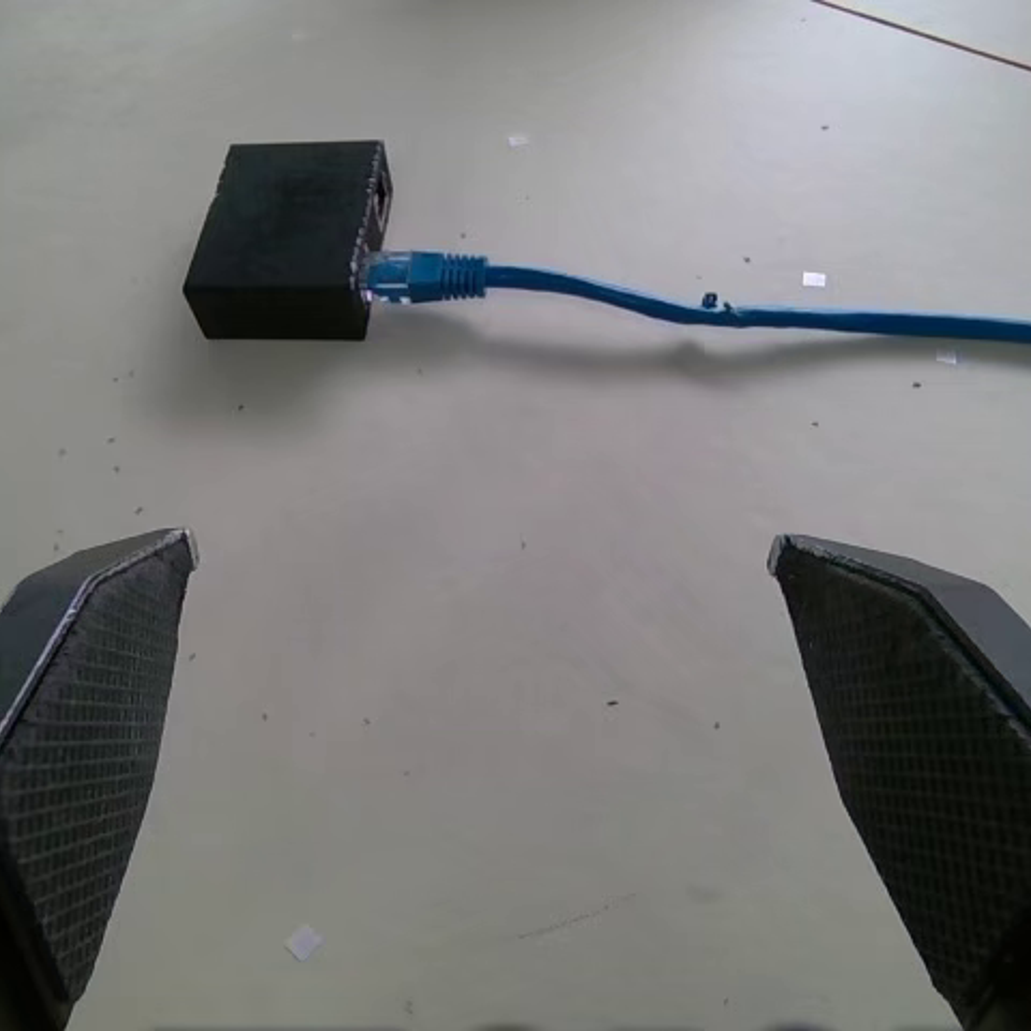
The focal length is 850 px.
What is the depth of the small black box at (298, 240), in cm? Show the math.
True size ≈ 4.8 cm
Edge pixels: (198, 240), (381, 240)
Apparent size = 381 - 198 = 183 px
Depth = focal length * true size / apparent size = 850 * 4.8 / 183 = 22.3 cm
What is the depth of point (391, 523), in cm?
19.1
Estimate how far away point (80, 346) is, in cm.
23.3
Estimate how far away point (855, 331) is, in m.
0.200
